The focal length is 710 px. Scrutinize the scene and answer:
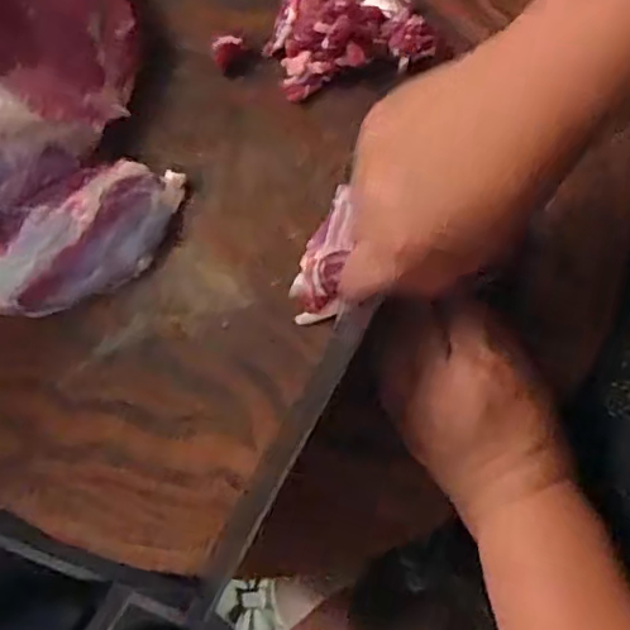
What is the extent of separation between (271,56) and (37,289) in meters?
0.190

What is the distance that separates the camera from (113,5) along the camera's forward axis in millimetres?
400

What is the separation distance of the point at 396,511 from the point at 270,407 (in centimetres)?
9.7

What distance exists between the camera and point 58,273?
404 mm

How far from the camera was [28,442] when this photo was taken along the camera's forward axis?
1.384 feet

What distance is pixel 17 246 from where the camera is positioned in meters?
0.401

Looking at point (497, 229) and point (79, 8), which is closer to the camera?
point (497, 229)

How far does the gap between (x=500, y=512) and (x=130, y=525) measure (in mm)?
203

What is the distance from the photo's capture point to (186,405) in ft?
1.374

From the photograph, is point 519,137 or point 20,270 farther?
point 20,270

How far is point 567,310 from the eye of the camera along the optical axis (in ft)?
1.324

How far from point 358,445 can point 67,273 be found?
0.190 meters

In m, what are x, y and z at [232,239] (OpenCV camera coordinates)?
(-0.047, -0.045, 0.416)

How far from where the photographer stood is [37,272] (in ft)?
1.322

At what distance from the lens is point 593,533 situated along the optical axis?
329 mm

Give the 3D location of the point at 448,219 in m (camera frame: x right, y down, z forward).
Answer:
(0.054, -0.039, 0.281)

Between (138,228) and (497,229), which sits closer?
(497,229)

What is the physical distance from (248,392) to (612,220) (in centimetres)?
23.8

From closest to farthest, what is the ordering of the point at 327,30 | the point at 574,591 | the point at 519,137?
the point at 519,137, the point at 574,591, the point at 327,30

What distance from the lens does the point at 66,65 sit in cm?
40.4

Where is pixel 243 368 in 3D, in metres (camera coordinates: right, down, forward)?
(-0.040, 0.029, 0.417)

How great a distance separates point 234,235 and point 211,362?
74 mm

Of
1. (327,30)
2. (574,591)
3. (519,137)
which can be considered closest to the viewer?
(519,137)
